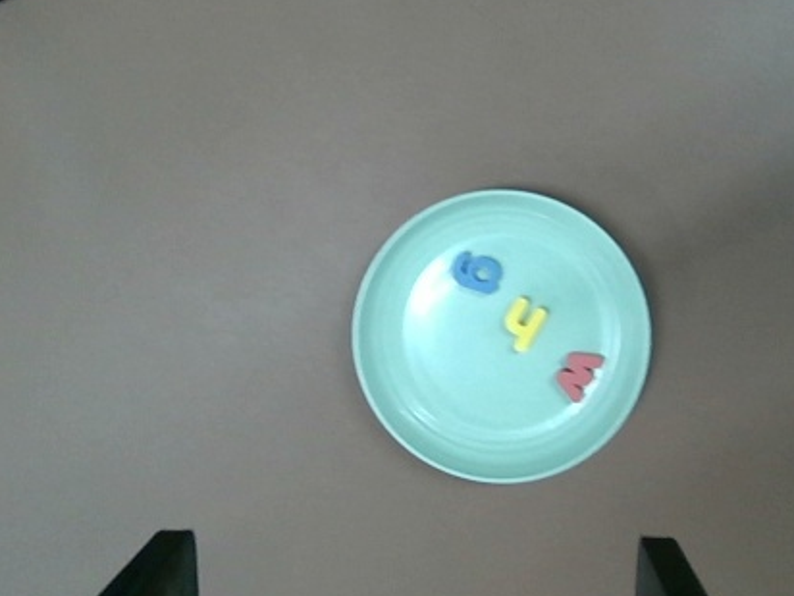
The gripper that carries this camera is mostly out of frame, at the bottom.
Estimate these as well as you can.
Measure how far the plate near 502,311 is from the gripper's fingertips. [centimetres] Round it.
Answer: 36
